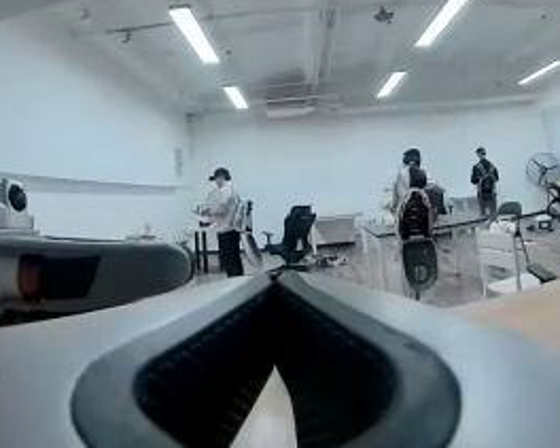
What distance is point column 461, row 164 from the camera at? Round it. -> 5.7 metres
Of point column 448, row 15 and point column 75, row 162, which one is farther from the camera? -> point column 75, row 162
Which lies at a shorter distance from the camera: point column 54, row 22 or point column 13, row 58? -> point column 13, row 58
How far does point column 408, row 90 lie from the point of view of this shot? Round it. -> 5.3 metres
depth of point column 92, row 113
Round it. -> 3.3 metres
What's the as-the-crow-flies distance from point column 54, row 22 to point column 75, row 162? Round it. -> 1.5 metres
